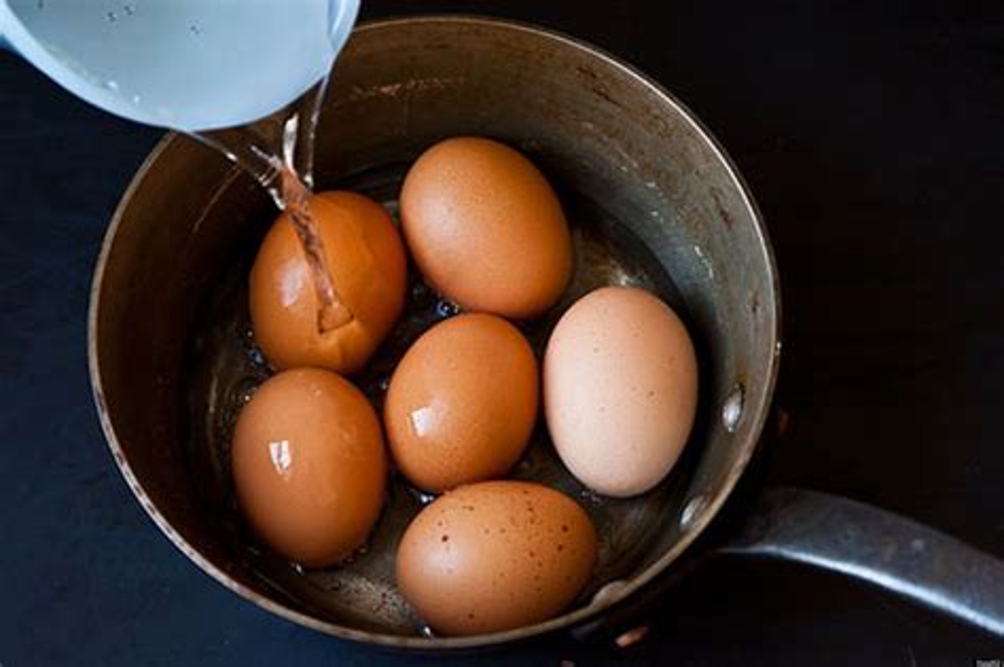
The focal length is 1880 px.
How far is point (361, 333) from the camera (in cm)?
55.5
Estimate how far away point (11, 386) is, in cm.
57.3
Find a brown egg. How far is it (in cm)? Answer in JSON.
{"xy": [496, 557], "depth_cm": 49.8}
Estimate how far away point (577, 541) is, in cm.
51.1
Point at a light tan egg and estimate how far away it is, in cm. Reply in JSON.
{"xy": [619, 390], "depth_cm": 52.1}
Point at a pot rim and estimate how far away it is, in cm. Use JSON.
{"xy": [532, 629], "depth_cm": 46.1}
